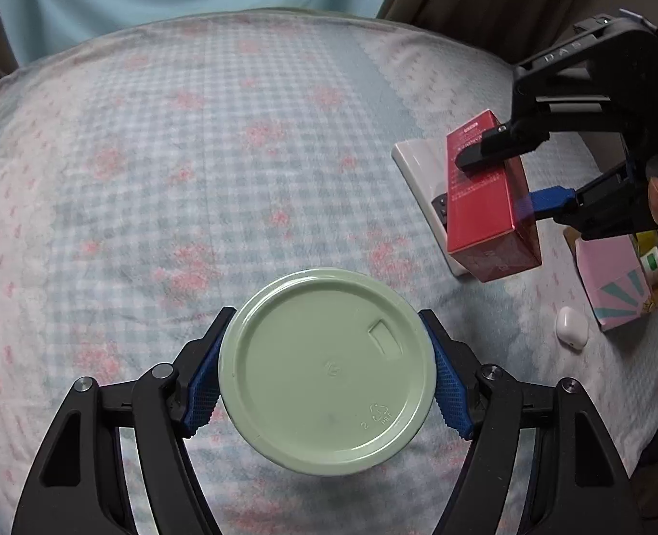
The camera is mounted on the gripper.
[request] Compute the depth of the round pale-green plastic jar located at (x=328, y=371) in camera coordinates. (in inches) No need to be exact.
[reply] 3
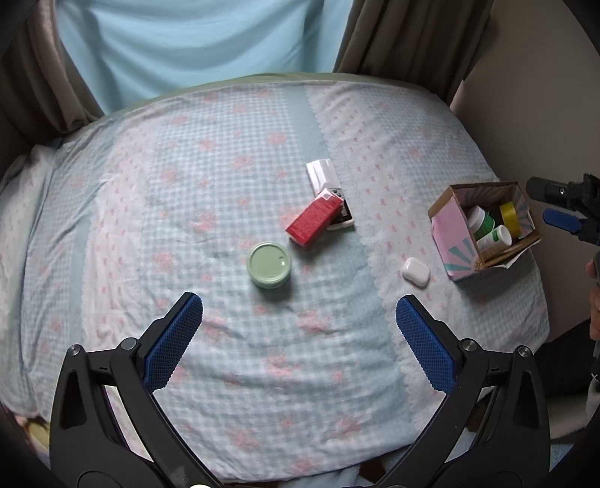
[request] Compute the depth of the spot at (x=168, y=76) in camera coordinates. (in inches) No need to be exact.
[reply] 28
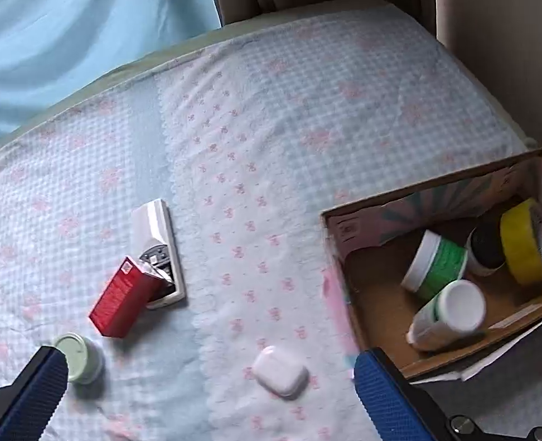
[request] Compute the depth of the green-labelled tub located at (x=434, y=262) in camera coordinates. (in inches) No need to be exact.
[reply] 13
